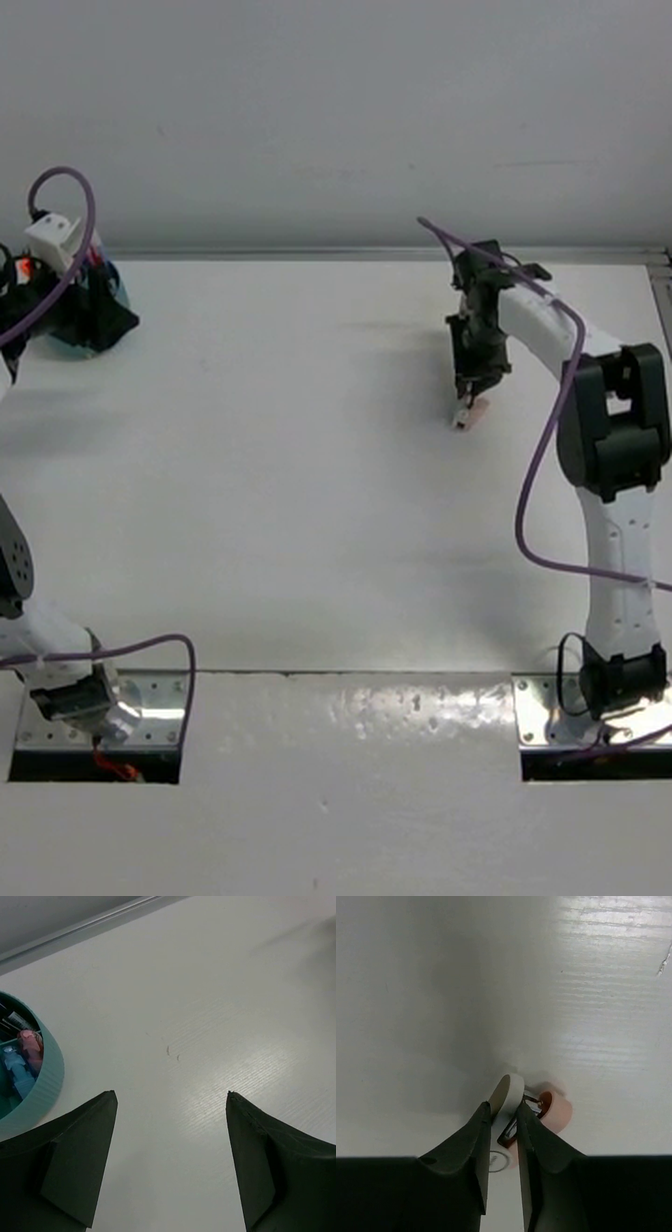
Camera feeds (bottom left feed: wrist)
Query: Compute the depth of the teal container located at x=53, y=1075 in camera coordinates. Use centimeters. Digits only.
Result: 30
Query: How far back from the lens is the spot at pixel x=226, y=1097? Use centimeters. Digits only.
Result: 37
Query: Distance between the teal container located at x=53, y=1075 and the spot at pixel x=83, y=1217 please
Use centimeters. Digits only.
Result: 22
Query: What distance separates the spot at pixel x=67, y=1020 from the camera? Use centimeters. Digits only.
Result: 39
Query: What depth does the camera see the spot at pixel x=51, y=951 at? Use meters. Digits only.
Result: 0.43
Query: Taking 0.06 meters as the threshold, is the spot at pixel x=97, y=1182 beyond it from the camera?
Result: Yes
